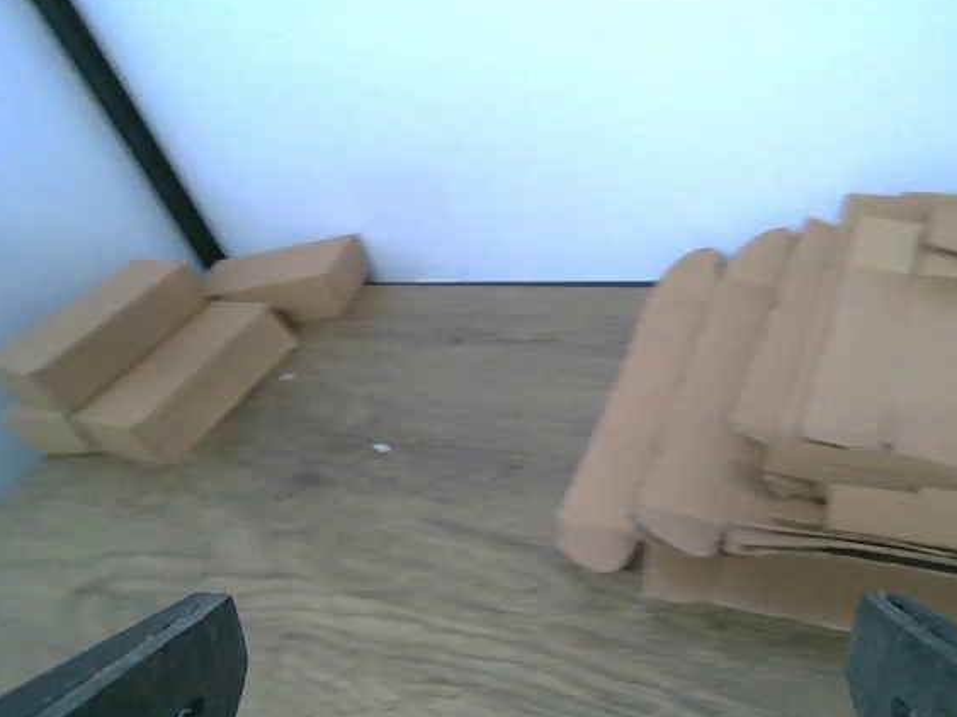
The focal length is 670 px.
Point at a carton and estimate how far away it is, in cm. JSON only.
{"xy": [308, 281], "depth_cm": 70.6}
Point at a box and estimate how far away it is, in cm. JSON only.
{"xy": [92, 340], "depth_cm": 61.4}
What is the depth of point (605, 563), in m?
0.381
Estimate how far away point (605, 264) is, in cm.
66.5
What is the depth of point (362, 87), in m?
0.631
